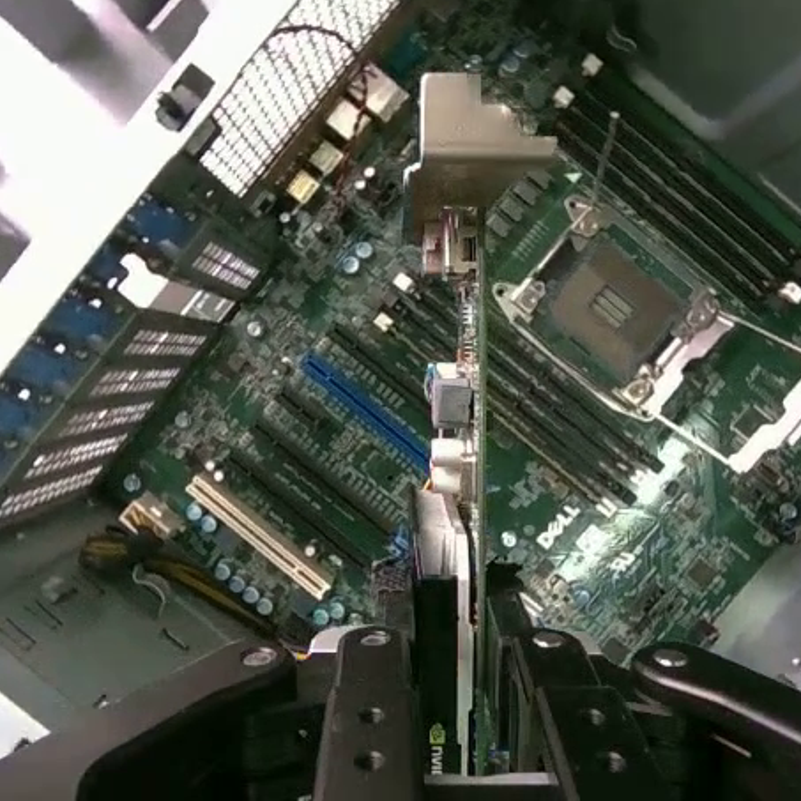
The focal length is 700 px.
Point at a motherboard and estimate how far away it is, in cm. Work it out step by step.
Pixel: (683, 393)
Edges: (268, 203), (739, 590)
Size in the image = √((739 - 268)² + (590 - 203)²) = 610 px
True size ≈ 29.8 cm
Distance = focal length · true size / size in the image = 700 · 29.8 / 610 = 34.2 cm
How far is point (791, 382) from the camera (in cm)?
33.9
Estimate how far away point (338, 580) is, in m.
0.345
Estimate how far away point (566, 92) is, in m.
0.317
